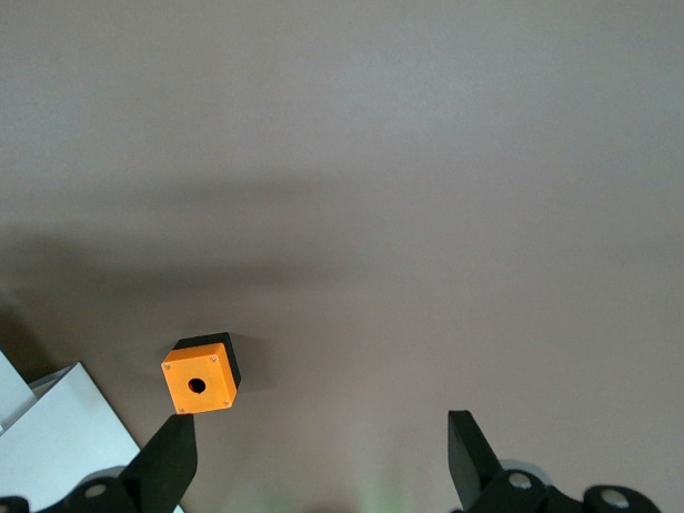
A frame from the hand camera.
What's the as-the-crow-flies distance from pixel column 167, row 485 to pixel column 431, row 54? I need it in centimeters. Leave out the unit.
50
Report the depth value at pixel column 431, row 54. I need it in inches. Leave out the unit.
19
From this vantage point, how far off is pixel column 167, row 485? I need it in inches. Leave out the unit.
5
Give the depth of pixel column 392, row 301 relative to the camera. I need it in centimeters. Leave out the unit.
58
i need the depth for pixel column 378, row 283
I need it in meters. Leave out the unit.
0.57
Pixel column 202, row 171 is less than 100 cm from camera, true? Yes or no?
yes
